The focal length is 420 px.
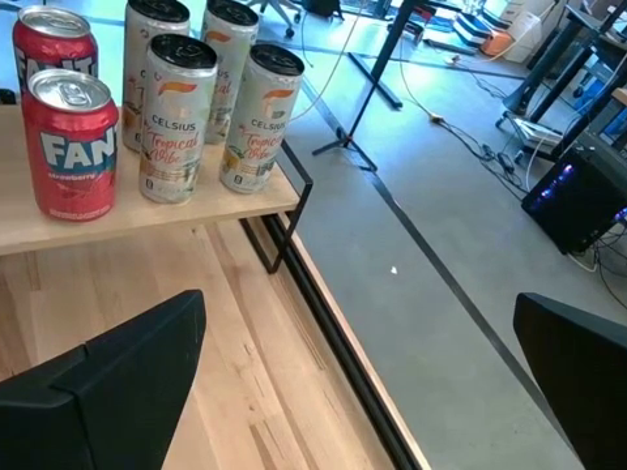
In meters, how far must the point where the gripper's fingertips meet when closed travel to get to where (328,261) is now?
1.787

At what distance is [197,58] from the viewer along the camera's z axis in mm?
353

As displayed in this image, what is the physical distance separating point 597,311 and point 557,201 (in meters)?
0.718

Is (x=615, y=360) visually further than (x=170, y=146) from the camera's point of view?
No

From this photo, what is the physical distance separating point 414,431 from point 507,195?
1.961m

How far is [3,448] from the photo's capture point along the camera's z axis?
4.8cm

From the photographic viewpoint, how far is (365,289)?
1.849 meters

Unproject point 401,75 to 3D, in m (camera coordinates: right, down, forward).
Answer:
(0.784, -1.418, 3.718)

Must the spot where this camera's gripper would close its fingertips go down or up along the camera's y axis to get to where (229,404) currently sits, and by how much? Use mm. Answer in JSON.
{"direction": "down", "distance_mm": 170}

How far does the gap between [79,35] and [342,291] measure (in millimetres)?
1519

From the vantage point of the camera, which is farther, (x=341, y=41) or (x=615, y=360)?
(x=341, y=41)

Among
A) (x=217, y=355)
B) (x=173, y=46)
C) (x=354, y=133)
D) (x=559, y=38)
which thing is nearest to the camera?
(x=173, y=46)

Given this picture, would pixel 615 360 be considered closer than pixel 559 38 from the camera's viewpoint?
Yes

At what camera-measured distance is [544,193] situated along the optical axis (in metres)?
2.691

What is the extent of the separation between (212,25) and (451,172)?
2.600 meters

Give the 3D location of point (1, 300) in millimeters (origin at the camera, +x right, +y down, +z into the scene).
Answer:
(-339, 72, 470)

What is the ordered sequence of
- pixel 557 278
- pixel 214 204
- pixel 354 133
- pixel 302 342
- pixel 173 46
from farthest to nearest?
1. pixel 354 133
2. pixel 557 278
3. pixel 302 342
4. pixel 214 204
5. pixel 173 46

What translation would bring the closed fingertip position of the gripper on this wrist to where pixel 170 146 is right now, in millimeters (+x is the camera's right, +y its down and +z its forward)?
(-144, -99, 281)

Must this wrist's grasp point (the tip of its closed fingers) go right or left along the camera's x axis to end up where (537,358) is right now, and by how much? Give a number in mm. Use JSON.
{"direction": "right", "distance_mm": 37}

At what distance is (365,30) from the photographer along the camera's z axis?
398.4 cm

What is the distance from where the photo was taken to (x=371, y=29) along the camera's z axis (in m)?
4.059

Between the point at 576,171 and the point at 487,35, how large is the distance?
321.5 cm

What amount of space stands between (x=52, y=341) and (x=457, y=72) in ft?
15.053

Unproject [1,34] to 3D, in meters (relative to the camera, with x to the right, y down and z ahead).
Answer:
(-1.462, -0.942, 2.030)

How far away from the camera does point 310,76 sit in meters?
3.080

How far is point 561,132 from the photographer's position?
367.1 centimetres

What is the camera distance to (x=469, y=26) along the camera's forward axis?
4.968m
